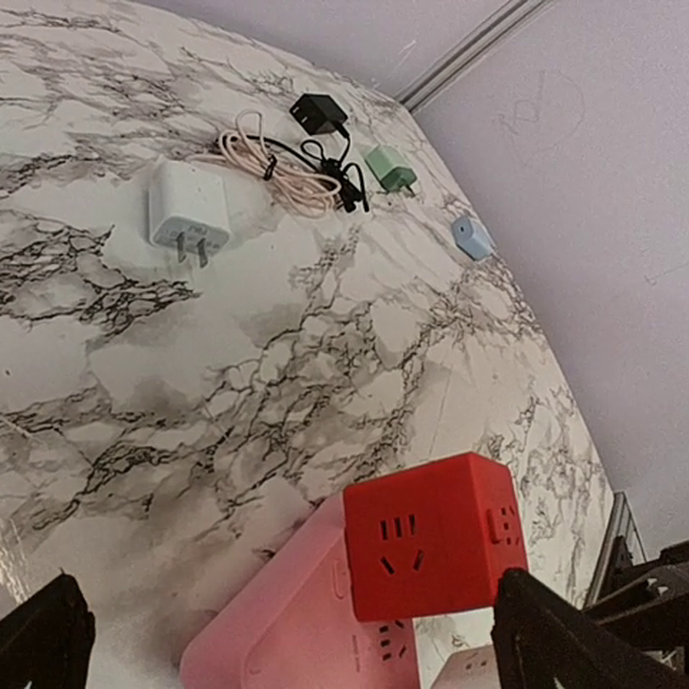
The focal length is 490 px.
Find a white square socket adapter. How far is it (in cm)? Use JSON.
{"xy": [188, 214], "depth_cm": 23.4}
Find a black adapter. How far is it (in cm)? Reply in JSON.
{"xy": [316, 111], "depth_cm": 41.0}
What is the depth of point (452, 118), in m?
0.70
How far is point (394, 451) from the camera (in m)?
0.30
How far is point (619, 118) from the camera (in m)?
0.53
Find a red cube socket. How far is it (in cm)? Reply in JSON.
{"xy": [435, 531], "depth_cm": 16.4}
